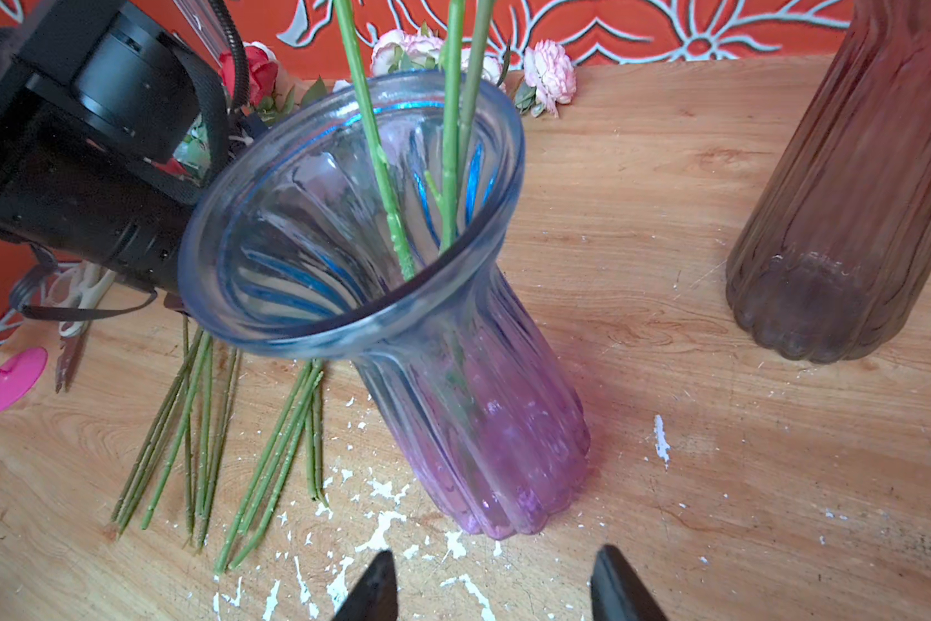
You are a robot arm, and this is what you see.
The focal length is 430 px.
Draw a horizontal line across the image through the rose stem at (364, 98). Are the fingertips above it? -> No.
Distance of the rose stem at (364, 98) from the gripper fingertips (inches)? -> About 5.4 in.
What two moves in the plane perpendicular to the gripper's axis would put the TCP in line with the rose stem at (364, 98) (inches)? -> Left: 1.8 in, up: 3.4 in.
